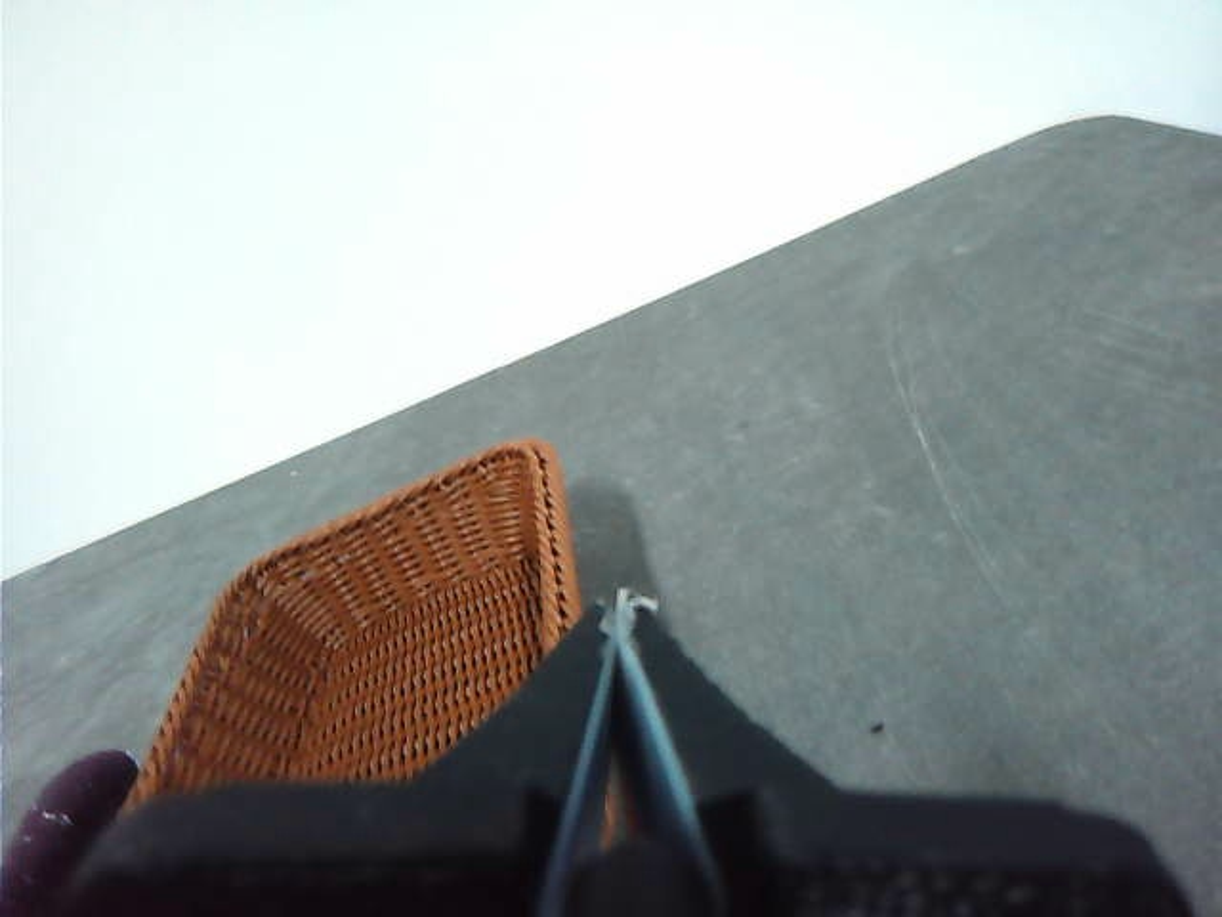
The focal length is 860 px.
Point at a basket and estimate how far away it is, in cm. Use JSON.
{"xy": [380, 633], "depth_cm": 45.6}
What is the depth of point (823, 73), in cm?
68.5
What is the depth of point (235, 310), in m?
0.727
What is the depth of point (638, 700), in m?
0.101
